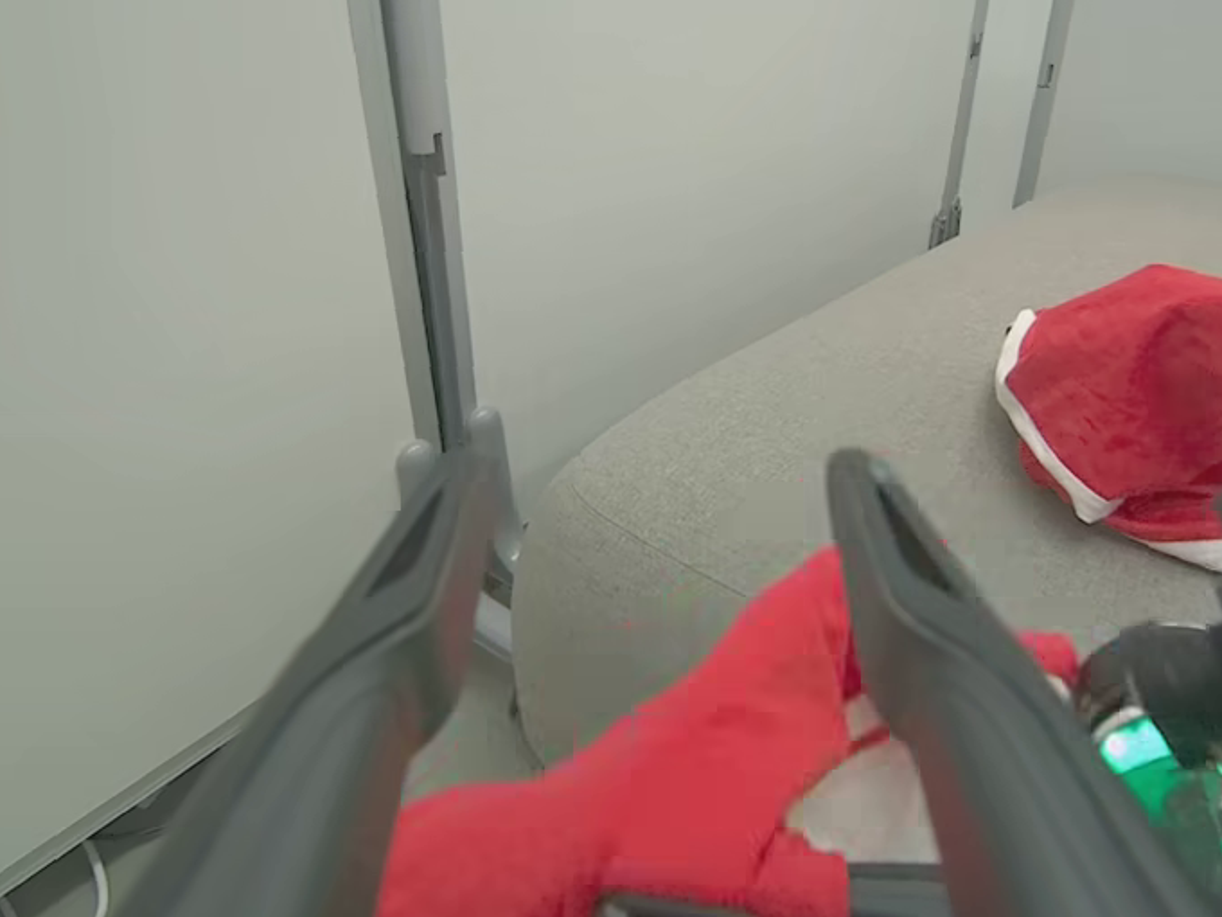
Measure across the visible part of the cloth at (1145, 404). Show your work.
Real size ≈ 13.5 cm
Opposite edges: (1089, 522), (1207, 276)
Size in pixels = sqrt((1207 - 1089)^2 + (522 - 276)^2) = 273 px
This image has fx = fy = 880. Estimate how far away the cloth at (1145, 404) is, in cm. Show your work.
Depth = focal length * real size / size in pixels = 880 * 13.5 / 273 = 43.5 cm
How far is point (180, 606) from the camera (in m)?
0.652
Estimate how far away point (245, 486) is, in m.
0.666
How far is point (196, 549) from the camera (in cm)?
64.7
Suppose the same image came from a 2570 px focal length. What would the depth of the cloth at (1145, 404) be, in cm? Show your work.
Depth = focal length * real size / size in pixels = 2570 * 13.5 / 273 = 127.1 cm
